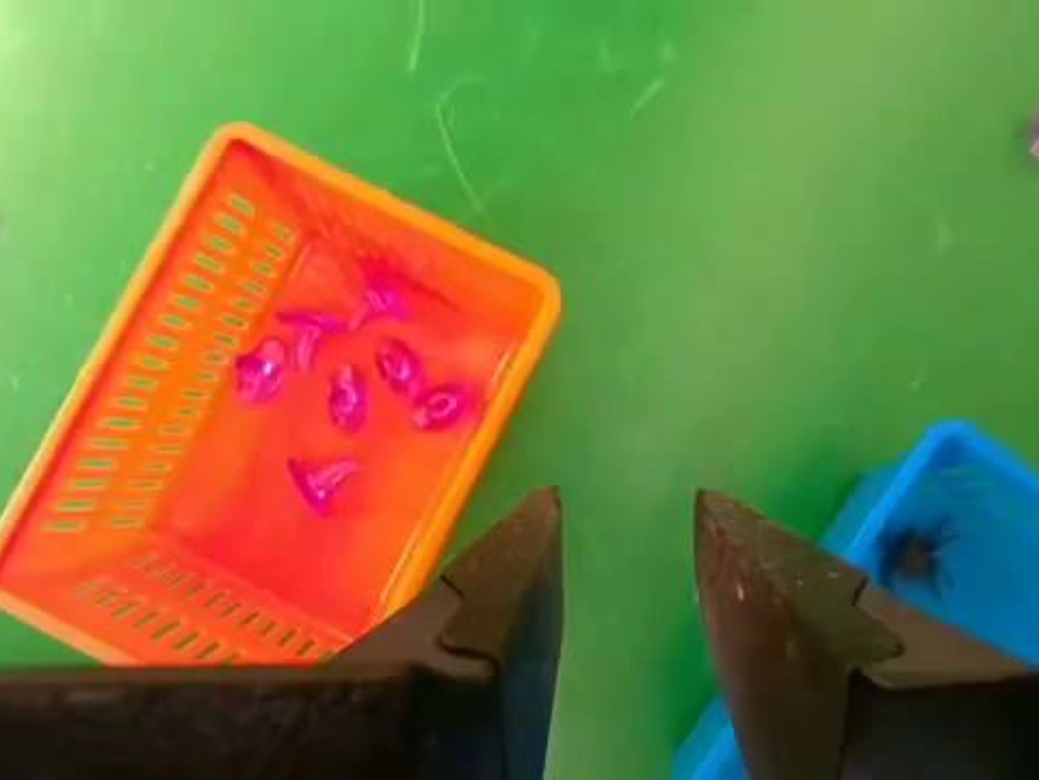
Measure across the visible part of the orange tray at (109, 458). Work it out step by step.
Physical size ≈ 11.2 cm
Edges: (94, 350), (451, 531)
Apparent size = √((451 - 94)² + (531 - 350)²) = 400 px
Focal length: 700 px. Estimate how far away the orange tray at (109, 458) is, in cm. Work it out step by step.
Distance from the camera = focal length × physical size / apparent size = 700 × 11.2 / 400 = 19.6 cm
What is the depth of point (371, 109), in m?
0.261
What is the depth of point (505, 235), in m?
0.258
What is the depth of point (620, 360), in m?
0.254
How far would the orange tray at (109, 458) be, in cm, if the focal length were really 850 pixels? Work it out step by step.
Distance from the camera = focal length × physical size / apparent size = 850 × 11.2 / 400 = 23.8 cm
